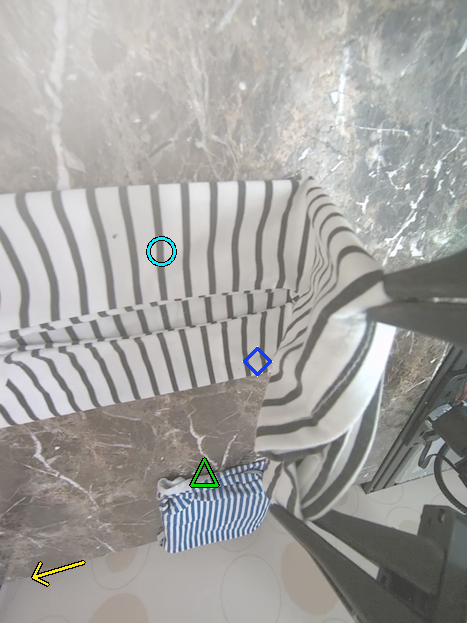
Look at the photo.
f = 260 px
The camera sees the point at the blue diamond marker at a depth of 29.3 centimeters.
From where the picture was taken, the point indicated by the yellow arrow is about 52.8 centimeters away.
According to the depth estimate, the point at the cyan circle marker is 19.5 centimeters from the camera.
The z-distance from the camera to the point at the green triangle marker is 41.0 centimeters.
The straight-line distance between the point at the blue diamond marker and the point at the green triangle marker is 23.3 centimeters.
